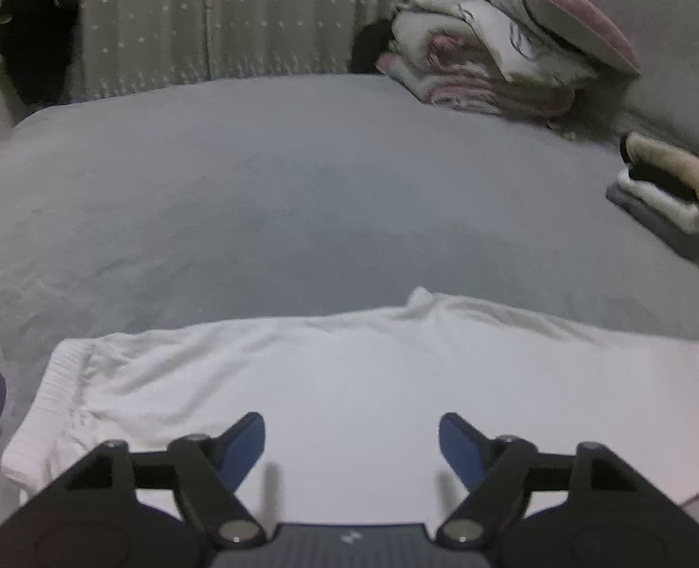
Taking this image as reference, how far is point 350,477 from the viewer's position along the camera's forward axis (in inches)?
6.45

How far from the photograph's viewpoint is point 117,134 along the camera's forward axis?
2.156ft

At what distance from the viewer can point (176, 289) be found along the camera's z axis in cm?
27.0

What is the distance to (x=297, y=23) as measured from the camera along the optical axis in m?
1.92

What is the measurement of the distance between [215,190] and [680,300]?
555mm

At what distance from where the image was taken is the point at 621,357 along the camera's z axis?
9.42 inches

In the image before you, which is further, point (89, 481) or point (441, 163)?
point (441, 163)

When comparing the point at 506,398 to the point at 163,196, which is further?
the point at 163,196

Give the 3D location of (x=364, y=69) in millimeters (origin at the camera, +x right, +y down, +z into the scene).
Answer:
(71, -1082, 1715)

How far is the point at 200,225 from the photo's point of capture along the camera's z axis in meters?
0.35

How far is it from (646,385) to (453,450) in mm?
205

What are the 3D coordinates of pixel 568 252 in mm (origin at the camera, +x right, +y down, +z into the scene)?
(233, -39, 363)

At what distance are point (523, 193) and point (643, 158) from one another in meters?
0.26

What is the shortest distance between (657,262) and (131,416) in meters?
0.58

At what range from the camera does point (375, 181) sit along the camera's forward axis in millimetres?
454

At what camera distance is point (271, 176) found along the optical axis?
44.8 cm

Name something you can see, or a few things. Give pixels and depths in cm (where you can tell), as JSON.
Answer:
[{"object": "pink pillow", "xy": [573, 8]}, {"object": "white garment", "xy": [355, 367], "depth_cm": 21.7}]

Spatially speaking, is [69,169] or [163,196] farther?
[69,169]
